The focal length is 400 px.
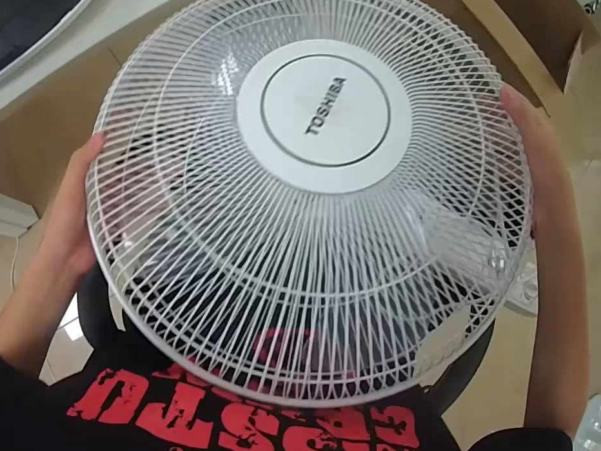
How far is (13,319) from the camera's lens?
29.5cm

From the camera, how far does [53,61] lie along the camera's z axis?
33.8 centimetres

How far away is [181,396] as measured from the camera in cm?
24.4

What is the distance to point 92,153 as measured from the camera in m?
0.300

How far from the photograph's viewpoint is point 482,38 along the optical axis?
2.831ft

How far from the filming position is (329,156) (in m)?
0.278

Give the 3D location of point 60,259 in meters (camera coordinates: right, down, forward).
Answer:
(-0.213, 0.037, 0.308)

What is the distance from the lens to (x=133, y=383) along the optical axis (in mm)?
249

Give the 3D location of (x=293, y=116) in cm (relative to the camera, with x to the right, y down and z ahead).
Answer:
(-0.4, -7.9, 28.5)

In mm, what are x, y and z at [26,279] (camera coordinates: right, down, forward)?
(-244, 58, 297)

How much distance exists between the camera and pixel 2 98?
0.321 metres

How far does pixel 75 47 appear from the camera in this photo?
346 mm
